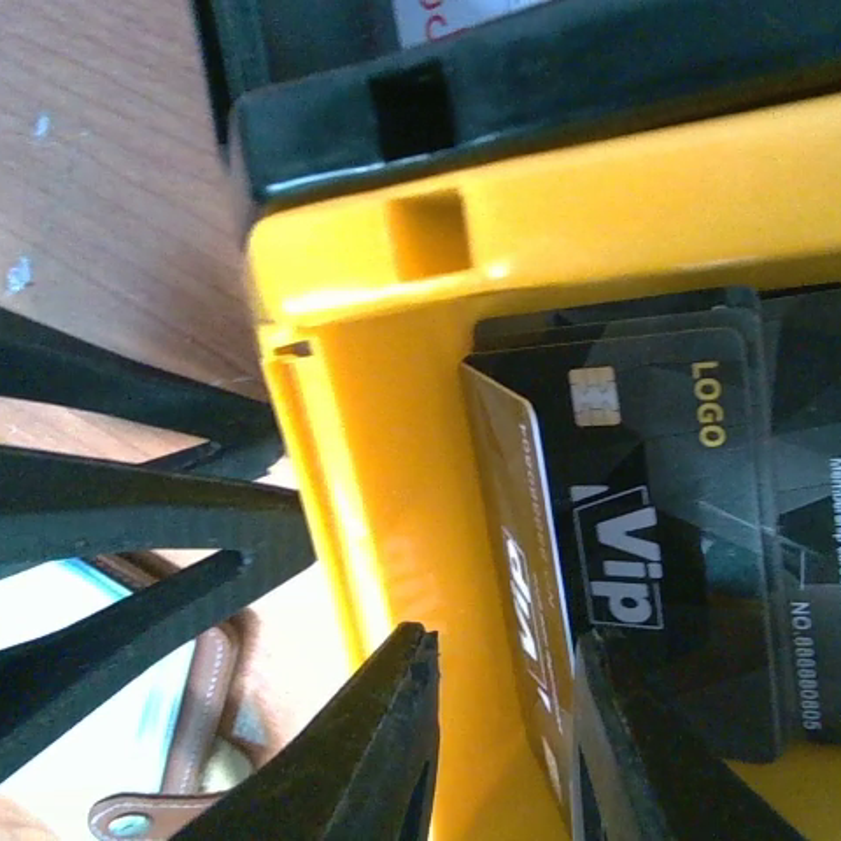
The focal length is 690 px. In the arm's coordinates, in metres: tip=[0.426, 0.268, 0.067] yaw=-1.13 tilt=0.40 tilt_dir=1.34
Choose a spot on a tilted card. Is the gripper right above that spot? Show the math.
Tilted card: pixel (530, 579)
Going straight down, the gripper lands at: (553, 581)
Offset right in the picture ≈ -0.005 m
Offset up in the picture ≈ -0.001 m
Picture right, in the arm's axes = (cos(yaw), sin(yaw)) = (cos(-1.13), sin(-1.13)) = (0.427, -0.904)
Picture up, in the arm's axes = (-sin(yaw), cos(yaw)) = (0.904, 0.427)
Move = offset right × picture right + offset up × picture up = -0.005 × (0.427, -0.904) + (-0.001) × (0.904, 0.427) = (-0.003, 0.004) m
New position = tip + move = (0.426, 0.268) + (-0.003, 0.004) = (0.423, 0.272) m
Length of the move = √((-0.003)² + 0.004²) = 0.005 m
Lined up (within 0.02 m)? 0.005 < 0.02, so yes
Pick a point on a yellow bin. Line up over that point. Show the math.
Yellow bin: pixel (678, 193)
Going straight down, the gripper lands at: (553, 581)
Offset right in the picture ≈ 0.022 m
Offset up in the picture ≈ 0.058 m
Picture right, in the arm's axes = (cos(yaw), sin(yaw)) = (cos(-1.13), sin(-1.13)) = (0.427, -0.904)
Picture up, in the arm's axes = (-sin(yaw), cos(yaw)) = (0.904, 0.427)
Move = offset right × picture right + offset up × picture up = 0.022 × (0.427, -0.904) + 0.058 × (0.904, 0.427) = (0.062, 0.005) m
New position = tip + move = (0.426, 0.268) + (0.062, 0.005) = (0.488, 0.273) m
Length of the move = √(0.062² + 0.005²) = 0.062 m
Lined up to begin with (within 0.02 m)? 0.062 ≥ 0.02, so no
